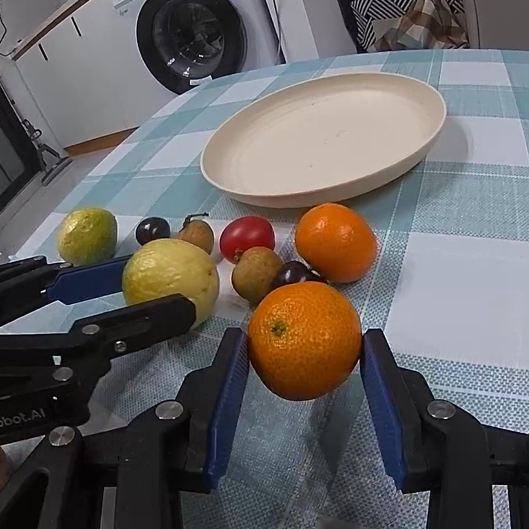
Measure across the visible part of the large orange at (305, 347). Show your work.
Real span ~ 3.8 cm
Opposite edges: (299, 283), (311, 398)
Span in the image = sqrt((311 - 299)**2 + (398 - 283)**2) = 116 px
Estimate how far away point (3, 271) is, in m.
0.15
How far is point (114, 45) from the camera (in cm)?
131.6
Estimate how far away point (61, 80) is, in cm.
156.5
